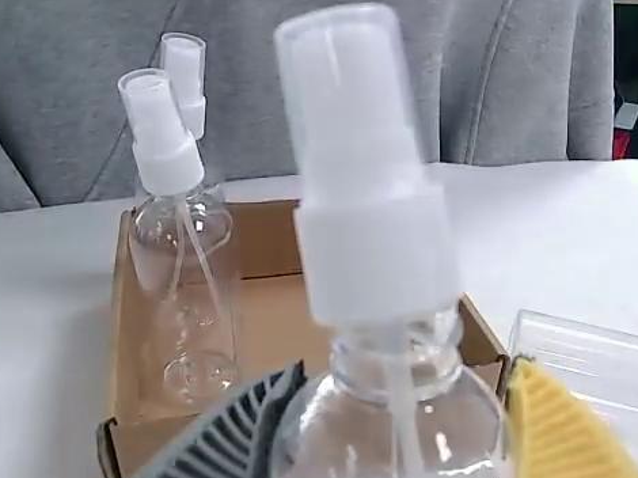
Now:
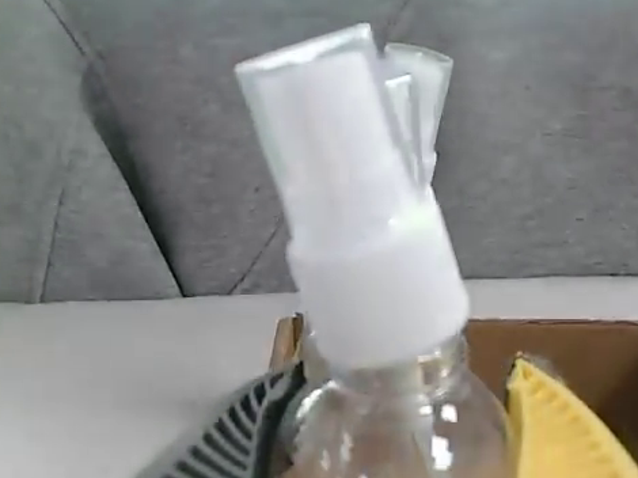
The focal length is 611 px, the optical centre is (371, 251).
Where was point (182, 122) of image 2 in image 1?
[24, 66]
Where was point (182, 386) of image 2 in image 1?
[52, 265]
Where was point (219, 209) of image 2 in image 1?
[63, 134]
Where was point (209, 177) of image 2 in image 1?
[52, 109]
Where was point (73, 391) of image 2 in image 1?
out of view
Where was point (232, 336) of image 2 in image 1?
[88, 231]
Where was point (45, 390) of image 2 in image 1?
out of view
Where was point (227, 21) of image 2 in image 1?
out of view
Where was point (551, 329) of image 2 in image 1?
hidden
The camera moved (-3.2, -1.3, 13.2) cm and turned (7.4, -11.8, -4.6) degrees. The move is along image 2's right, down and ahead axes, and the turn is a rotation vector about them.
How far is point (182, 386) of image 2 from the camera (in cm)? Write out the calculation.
Same point in image 1: (52, 265)
Lens distortion: small
Corrected for the turn = (52, 265) rotated by (-7.4, 11.8, 4.6) degrees = (193, 321)
Disparity in y = 321 - 386 = -65 px
Pixels from centre = 321 - 251 = 70 px
Depth = (focal length * move down - pixels from centre * move ahead) / disparity = (611 * (-1.3) - 70 * 13.2) / (-65) = (-794.3 - 924) / (-65) = -1718.3 / (-65) = 26.4 cm
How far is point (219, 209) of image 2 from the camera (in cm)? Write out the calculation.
Same point in image 1: (63, 134)
Lens distortion: small
Corrected for the turn = (63, 134) rotated by (-7.4, 11.8, 4.6) degrees = (218, 203)
Disparity in y = 203 - 209 = -6 px, too small to triangulate
Estimated depth ~ 33.0 cm
